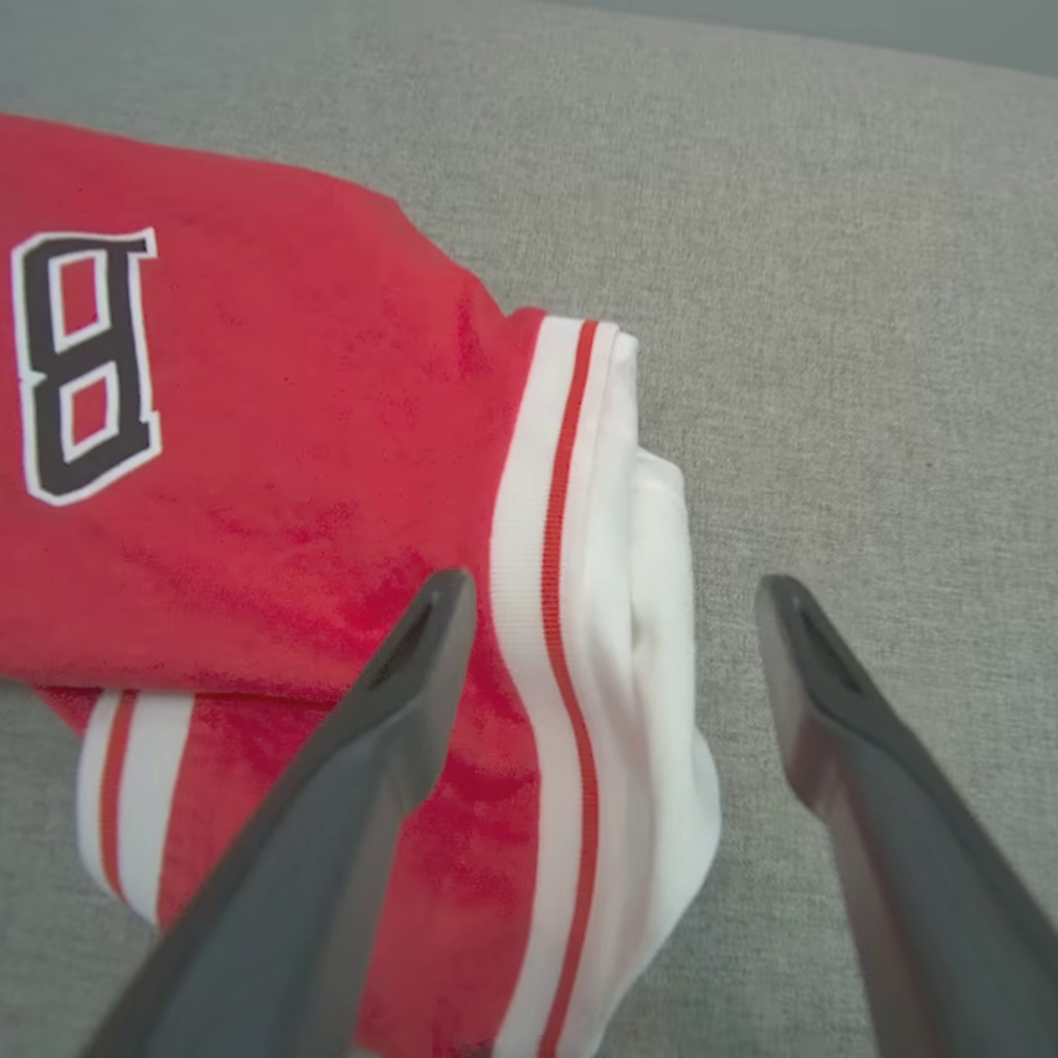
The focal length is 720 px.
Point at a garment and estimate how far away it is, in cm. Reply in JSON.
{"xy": [165, 472], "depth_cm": 14.2}
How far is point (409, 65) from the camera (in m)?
0.26
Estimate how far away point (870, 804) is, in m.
0.07
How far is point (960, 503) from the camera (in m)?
0.19
